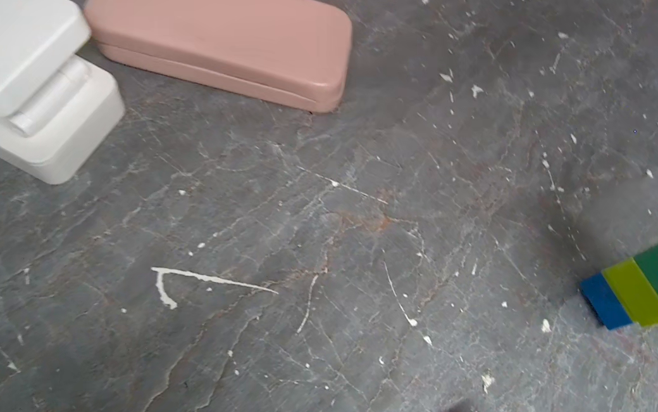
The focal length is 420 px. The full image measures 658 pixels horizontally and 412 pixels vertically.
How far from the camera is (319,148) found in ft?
0.918

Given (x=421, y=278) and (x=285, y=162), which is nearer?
(x=421, y=278)

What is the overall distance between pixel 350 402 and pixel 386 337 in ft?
0.125

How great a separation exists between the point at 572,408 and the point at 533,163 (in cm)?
15.2

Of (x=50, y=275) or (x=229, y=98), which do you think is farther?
(x=229, y=98)

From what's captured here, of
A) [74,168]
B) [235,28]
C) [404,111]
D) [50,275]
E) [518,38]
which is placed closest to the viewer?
[50,275]

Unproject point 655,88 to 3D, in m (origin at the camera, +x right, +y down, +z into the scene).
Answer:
(0.270, -0.090, 0.356)

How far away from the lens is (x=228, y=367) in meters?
0.213

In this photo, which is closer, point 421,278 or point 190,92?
point 421,278

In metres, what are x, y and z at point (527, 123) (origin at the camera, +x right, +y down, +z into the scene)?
(0.147, -0.055, 0.316)

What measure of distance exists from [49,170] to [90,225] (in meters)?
0.034

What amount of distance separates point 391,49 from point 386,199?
12.2 centimetres

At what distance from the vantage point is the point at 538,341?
0.799 ft

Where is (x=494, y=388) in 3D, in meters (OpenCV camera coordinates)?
(0.092, 0.095, 0.228)

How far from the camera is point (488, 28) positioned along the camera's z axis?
35.6cm

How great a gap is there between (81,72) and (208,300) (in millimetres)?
135

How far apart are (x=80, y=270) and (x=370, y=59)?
0.230m

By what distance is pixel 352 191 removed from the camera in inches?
10.61

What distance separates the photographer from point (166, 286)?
0.227 m

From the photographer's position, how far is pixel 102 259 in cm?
22.8

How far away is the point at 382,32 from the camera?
335 mm

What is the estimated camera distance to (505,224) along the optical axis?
27.6cm

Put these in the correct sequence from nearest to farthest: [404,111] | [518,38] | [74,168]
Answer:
[74,168]
[404,111]
[518,38]
